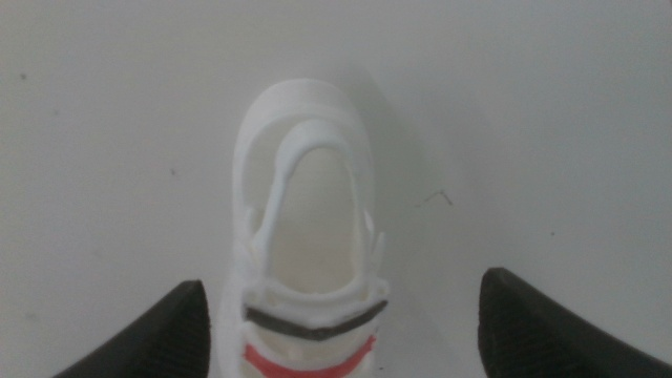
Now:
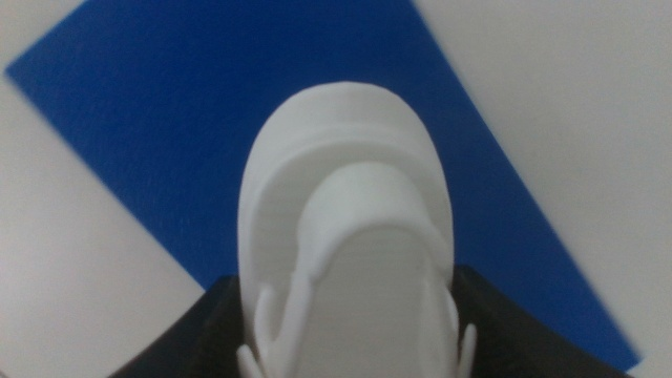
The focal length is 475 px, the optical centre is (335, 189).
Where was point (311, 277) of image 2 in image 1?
moved
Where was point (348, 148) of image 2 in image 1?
moved
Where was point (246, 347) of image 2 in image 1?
on the gripper
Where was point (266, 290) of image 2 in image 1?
moved
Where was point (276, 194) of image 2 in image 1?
moved
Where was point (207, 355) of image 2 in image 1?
on the gripper
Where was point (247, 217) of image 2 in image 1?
moved
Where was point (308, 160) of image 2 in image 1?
moved
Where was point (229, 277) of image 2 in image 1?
on the gripper
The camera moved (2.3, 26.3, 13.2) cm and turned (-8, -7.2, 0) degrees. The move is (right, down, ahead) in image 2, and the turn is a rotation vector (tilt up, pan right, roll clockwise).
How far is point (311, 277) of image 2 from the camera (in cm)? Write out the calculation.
Same point in image 1: it moved, so can't triangulate
Depth ≈ 10.8 cm
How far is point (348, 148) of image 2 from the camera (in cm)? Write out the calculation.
Same point in image 1: it moved, so can't triangulate
Depth ≈ 11.7 cm
